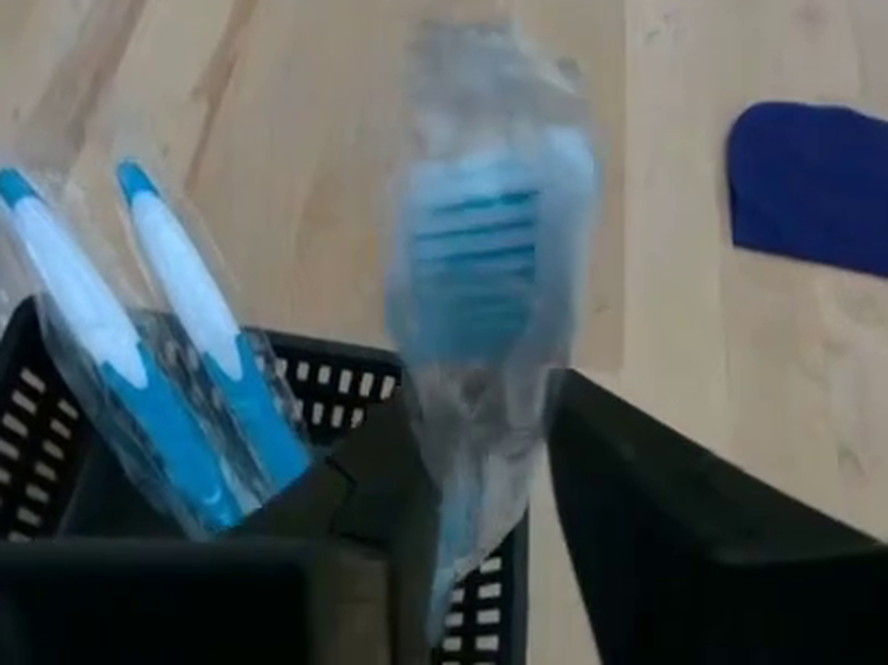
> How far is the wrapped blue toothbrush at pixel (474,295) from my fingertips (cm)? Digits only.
2.5
